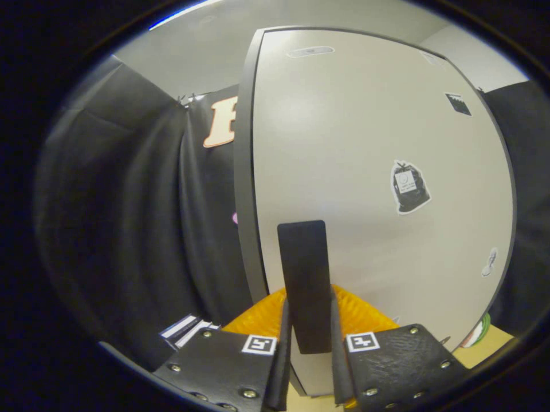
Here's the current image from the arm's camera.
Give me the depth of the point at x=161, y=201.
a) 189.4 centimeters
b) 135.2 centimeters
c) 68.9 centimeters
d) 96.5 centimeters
c)
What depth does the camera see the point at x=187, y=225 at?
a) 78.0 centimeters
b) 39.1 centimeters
a)
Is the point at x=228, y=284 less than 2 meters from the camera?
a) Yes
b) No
a)
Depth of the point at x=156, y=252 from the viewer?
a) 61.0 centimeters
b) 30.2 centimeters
a)
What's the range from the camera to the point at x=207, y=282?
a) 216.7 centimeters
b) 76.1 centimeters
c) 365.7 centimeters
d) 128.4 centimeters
b)
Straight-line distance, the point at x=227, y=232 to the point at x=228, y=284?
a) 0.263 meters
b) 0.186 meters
a)
